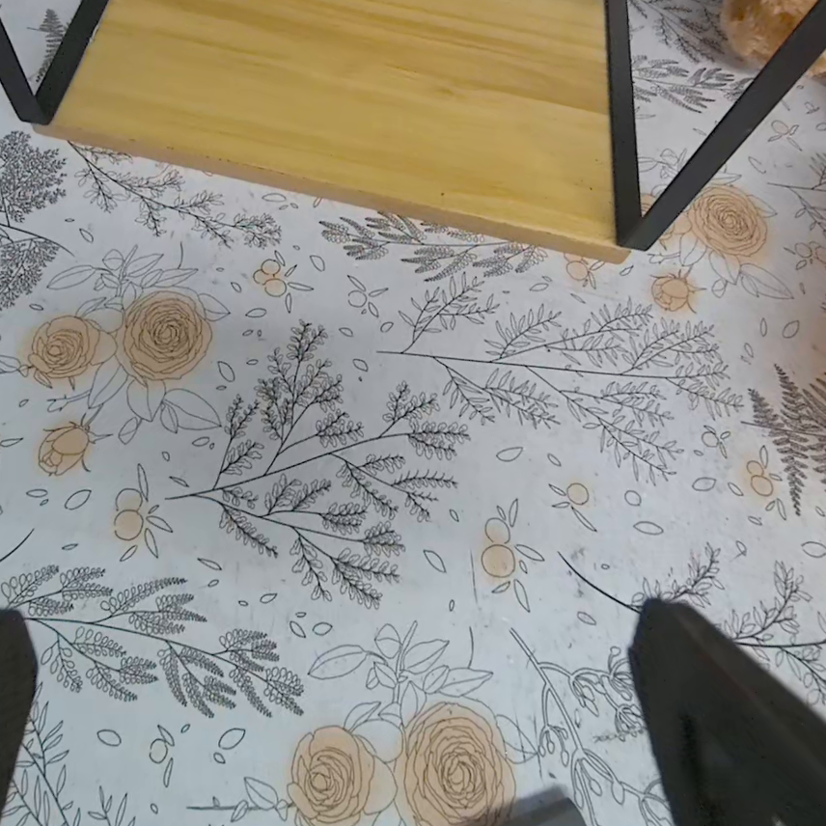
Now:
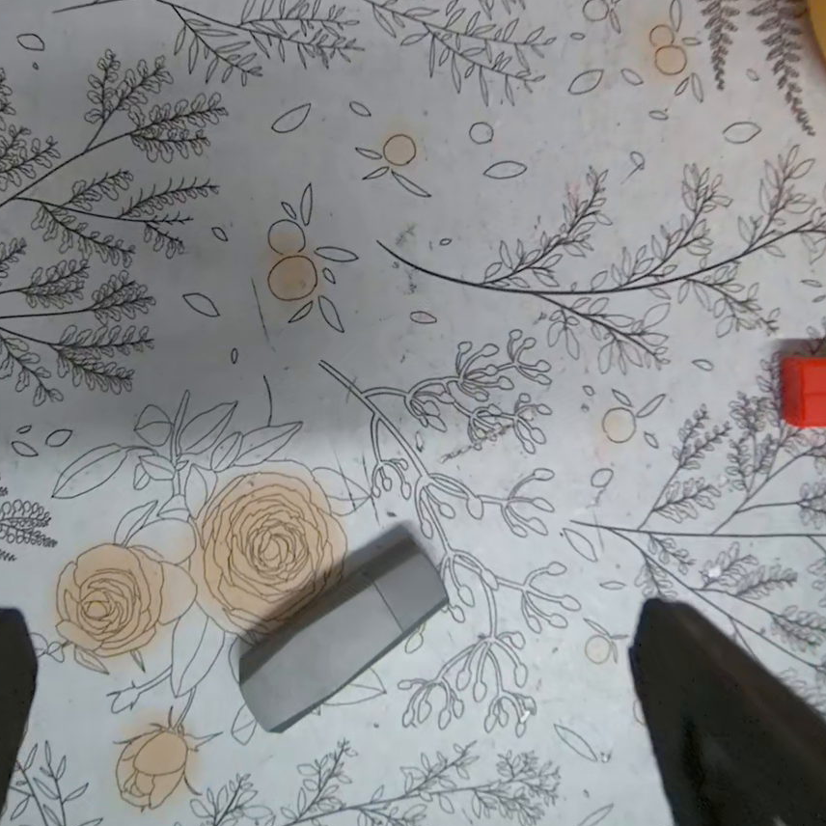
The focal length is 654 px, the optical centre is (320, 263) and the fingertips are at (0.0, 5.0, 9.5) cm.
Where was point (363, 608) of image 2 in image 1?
out of view
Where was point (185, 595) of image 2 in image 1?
[387, 793]
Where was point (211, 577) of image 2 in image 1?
[409, 784]
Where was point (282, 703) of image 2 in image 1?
out of view
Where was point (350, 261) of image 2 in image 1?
[538, 560]
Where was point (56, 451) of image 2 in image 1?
[318, 638]
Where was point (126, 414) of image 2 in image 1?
[371, 626]
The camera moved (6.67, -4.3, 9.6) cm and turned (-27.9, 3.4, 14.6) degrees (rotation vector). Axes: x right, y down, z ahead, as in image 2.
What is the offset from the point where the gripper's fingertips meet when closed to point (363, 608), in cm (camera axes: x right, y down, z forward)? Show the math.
In image 1: out of view, so can't triangulate
Depth ≈ 15.9 cm
Right of the camera ≈ 1.0 cm
Down from the camera ≈ 7.9 cm
Offset = (right, down, depth) − fingertips = (1.0, 7.9, 15.9) − (0.0, 5.0, 9.5) = (1.0, 2.9, 6.4) cm
Between the fingers? no
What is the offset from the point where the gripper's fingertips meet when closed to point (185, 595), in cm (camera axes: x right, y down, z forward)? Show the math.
In image 1: (387, 793)
Lens distortion: small
Corrected for the turn = (387, 793) rotated by (27.9, -3.4, -14.6) degrees = (406, 372)
Parallax in y = 372 − 595 = -223 px
Pixels from centre = 372 − 263 = 109 px
Depth = (focal length × move down − pixels from centre × move ahead) / parallax = (654 × (-4.3) − 109 × 9.6) / (-223) = (-2812.2 − 1046.4) / (-223) = -3858.6 / (-223) = 17.3 cm
Right of the camera ≈ -3.6 cm
Down from the camera ≈ 8.2 cm
Offset = (right, down, depth) − fingertips = (-3.6, 8.2, 17.3) − (0.0, 5.0, 9.5) = (-3.6, 3.2, 7.8) cm
Between the fingers? no
